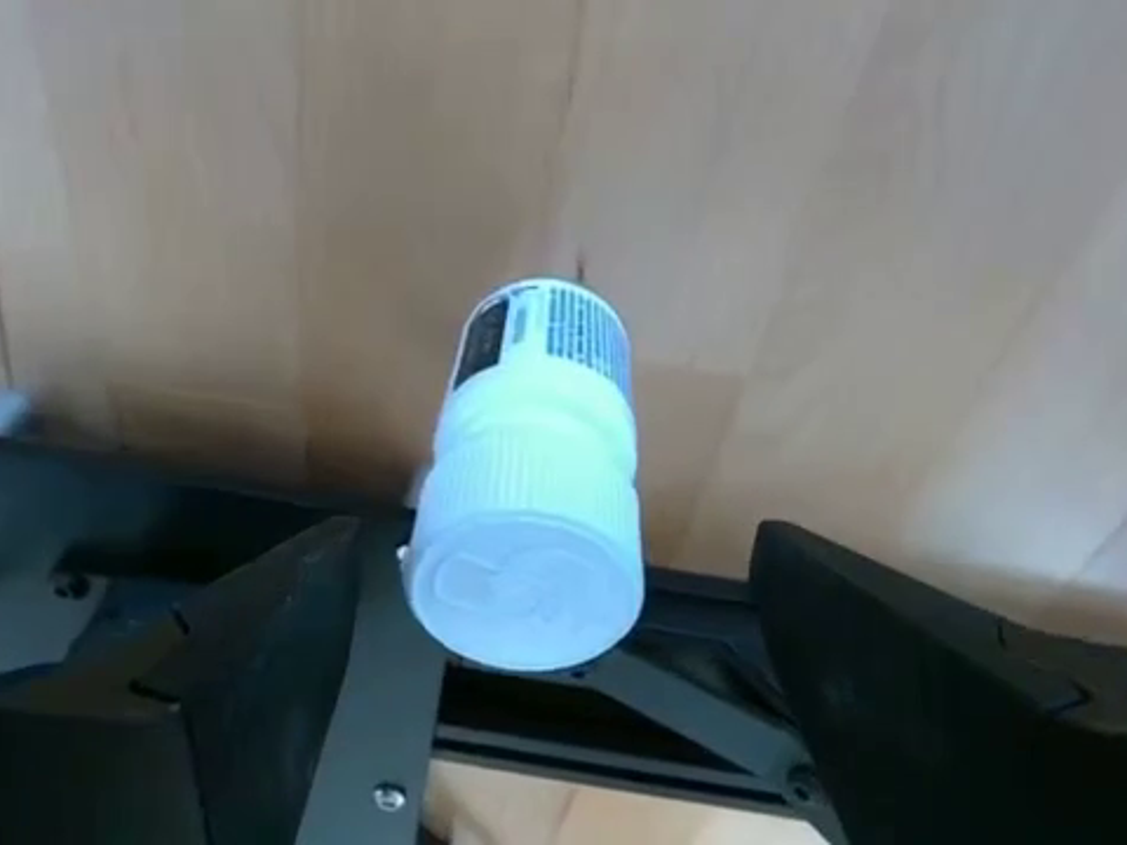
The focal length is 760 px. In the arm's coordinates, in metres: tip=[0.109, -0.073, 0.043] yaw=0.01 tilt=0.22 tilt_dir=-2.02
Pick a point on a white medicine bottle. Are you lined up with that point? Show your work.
White medicine bottle: at (531, 477)
Where the gripper would land: (558, 561)
Error right in the picture ≈ -0.004 m
Error up in the picture ≈ 0.019 m
Picture right, in the arm's axes = (cos(yaw), sin(yaw)) = (cos(0.01), sin(0.01)) = (1.000, 0.010)
Picture up, in the arm's axes = (-sin(yaw), cos(yaw)) = (-0.010, 1.000)
Move = error right × picture right + error up × picture up = -0.004 × (1.000, 0.010) + 0.019 × (-0.010, 1.000) = (-0.004, 0.019) m
Goal = tip + move = (0.109, -0.073) + (-0.004, 0.019) = (0.105, -0.054) m
Distance to move = √((-0.004)² + 0.019²) = 0.019 m
Lined up (within 0.02 m)? 0.019 < 0.02, so yes
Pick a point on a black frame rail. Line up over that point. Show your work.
Black frame rail: at (83, 508)
Where the gripper would land: (558, 561)
Error right in the picture ≈ -0.091 m
Error up in the picture ≈ -0.015 m, ignoring height (the point only appears above the landing spot because of the viewpoint)
Picture right, in the arm's axes = (cos(yaw), sin(yaw)) = (cos(0.01), sin(0.01)) = (1.000, 0.010)
Picture up, in the arm's axes = (-sin(yaw), cos(yaw)) = (-0.010, 1.000)
Move = error right × picture right + error up × picture up = -0.091 × (1.000, 0.010) + (-0.015) × (-0.010, 1.000) = (-0.091, -0.016) m
Goal = tip + move = (0.109, -0.073) + (-0.091, -0.016) = (0.018, -0.089) m
Distance to move = √((-0.091)² + (-0.016)²) = 0.092 m
Lined up before moving (within 0.02 m)? 0.092 ≥ 0.02, so no
